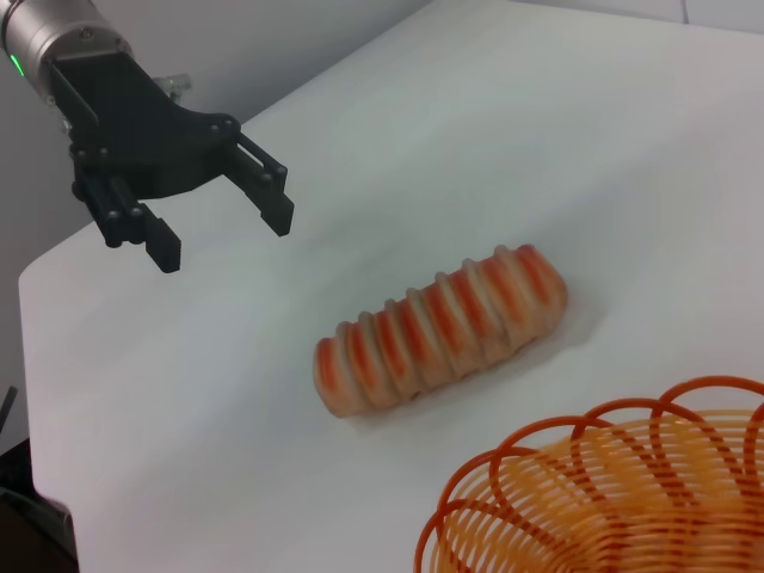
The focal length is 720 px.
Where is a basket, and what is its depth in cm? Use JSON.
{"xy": [657, 494], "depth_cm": 28.8}
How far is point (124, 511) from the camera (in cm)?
43.2
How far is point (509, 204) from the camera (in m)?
0.500
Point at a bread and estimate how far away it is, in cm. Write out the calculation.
Location: (462, 325)
Edge pixels: (317, 391), (559, 274)
Apparent size = √((559 − 317)² + (391 − 274)²) = 269 px
Physical size ≈ 14.5 cm
Depth = focal length × physical size / apparent size = 720 × 14.5 / 269 = 38.8 cm
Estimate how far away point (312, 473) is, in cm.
38.9
